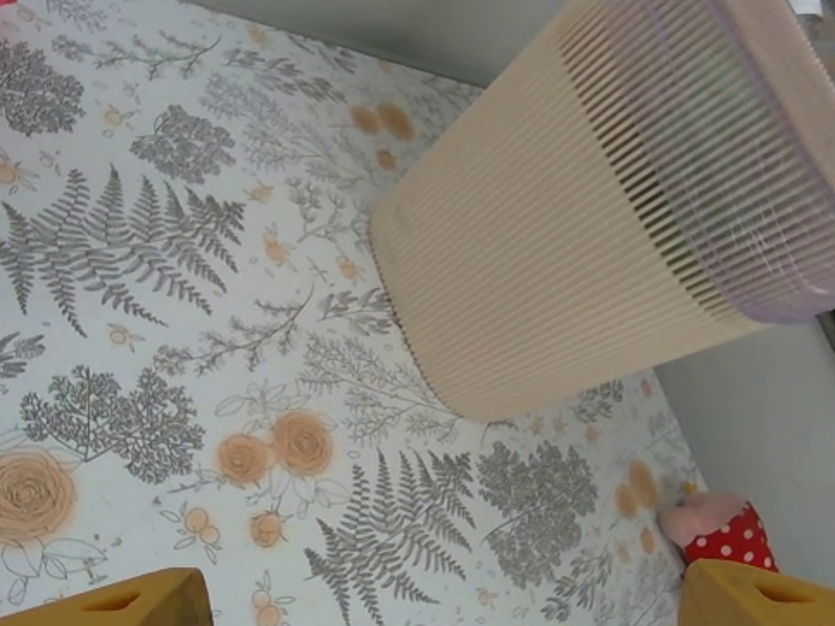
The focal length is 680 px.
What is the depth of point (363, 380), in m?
0.450
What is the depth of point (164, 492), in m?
0.332
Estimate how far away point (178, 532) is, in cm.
32.9
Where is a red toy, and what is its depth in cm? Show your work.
Position in the image: (716, 525)
Edge pixels: (661, 523), (764, 532)
Apparent size = √((764 - 661)² + (532 - 523)²) = 103 px
True size ≈ 8.6 cm
Distance from the camera = focal length · true size / apparent size = 680 · 8.6 / 103 = 56.8 cm
